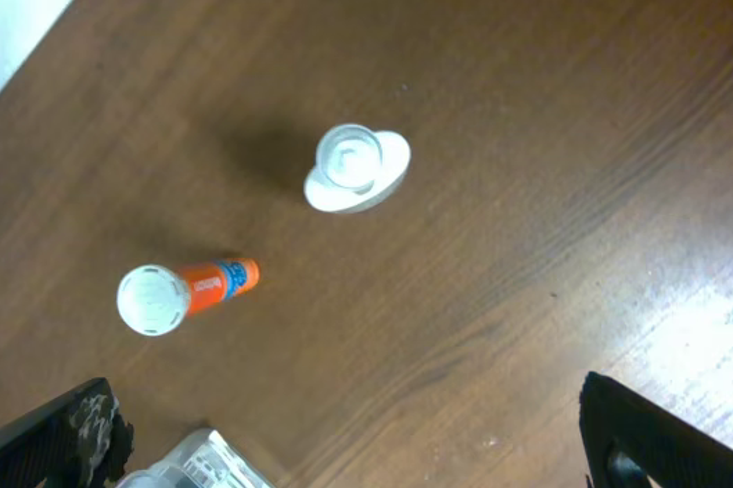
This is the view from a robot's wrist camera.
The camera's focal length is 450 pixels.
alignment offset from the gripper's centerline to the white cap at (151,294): Left 8.8cm / down 4.4cm.
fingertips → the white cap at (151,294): 15.1cm.
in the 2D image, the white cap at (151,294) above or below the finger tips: Above.
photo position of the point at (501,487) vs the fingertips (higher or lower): Lower.
